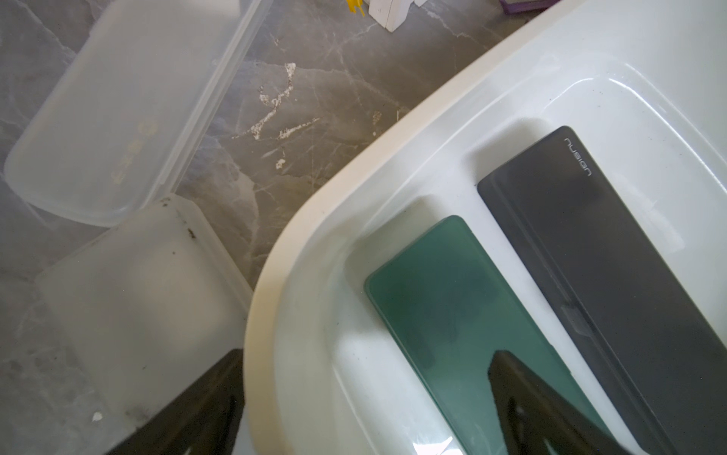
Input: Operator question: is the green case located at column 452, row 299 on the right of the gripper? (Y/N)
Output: Y
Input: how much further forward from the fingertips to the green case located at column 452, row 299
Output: 0.047m
